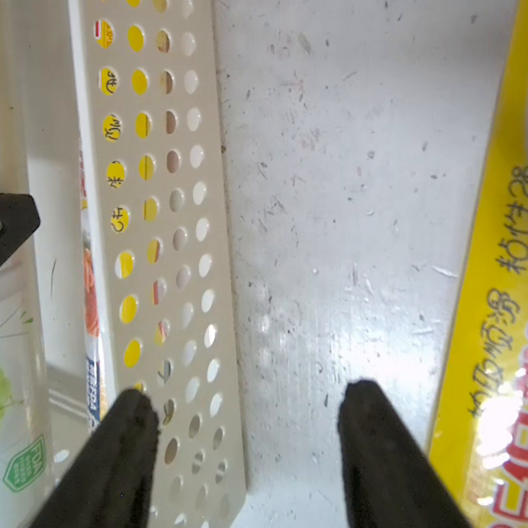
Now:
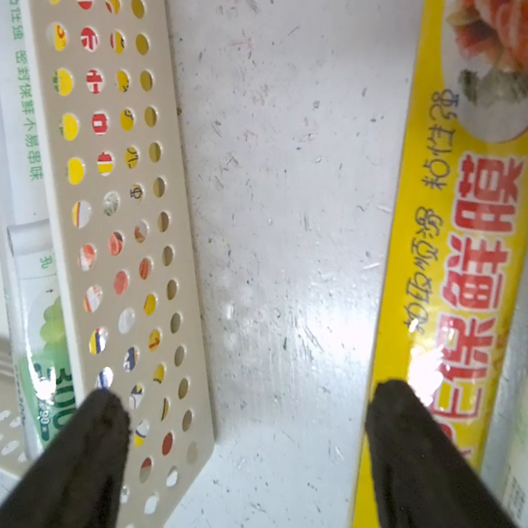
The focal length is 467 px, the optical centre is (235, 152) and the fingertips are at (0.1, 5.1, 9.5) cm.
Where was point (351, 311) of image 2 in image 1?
[400, 375]
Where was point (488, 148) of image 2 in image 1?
out of view
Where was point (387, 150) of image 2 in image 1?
[448, 210]
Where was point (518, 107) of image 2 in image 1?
out of view
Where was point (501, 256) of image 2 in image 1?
out of view
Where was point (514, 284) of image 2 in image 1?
out of view
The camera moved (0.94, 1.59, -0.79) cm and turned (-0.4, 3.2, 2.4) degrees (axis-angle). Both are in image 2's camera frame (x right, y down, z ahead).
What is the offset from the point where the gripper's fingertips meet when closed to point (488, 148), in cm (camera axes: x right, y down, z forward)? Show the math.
In image 1: out of view, so can't triangulate
Estimated depth: about 12.9 cm
Right of the camera = (x - centre x) * depth / focal length = (488 - 235) * 12.9 / 467 = 7.0 cm
Down from the camera = (y - centre y) * depth / focal length = (148 - 152) * 12.9 / 467 = -0.1 cm
From the fingertips = (right, down, depth) - fingertips = (7.0, -0.1, 12.9) - (0.1, 5.1, 9.5) = (6.9, -5.2, 3.4) cm
Between the fingers? no
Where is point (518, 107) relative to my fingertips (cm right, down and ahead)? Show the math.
In image 1: out of view, so can't triangulate
Estimated depth: about 12.6 cm
Right of the camera = (x - centre x) * depth / focal length = (518 - 235) * 12.6 / 467 = 7.6 cm
Down from the camera = (y - centre y) * depth / focal length = (107 - 152) * 12.6 / 467 = -1.2 cm
From the fingertips = (right, down, depth) - fingertips = (7.6, -1.2, 12.6) - (0.1, 5.1, 9.5) = (7.5, -6.3, 3.1) cm
Between the fingers? no
